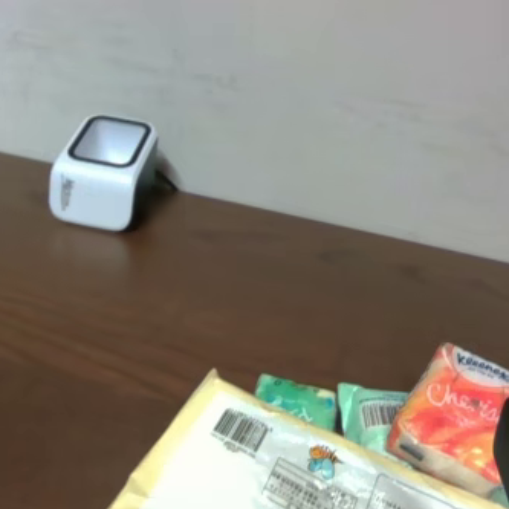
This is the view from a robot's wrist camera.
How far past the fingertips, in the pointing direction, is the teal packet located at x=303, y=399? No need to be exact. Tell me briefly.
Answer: Close to 0.17 m.
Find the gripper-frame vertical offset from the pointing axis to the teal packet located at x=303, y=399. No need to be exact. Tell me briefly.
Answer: Move 0.12 m down.
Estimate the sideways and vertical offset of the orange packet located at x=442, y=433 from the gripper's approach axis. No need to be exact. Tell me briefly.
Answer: Shift 0.10 m to the right and 0.10 m down.
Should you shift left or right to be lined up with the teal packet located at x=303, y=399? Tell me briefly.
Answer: My answer: right.
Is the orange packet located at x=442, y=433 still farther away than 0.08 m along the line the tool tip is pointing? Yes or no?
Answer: Yes
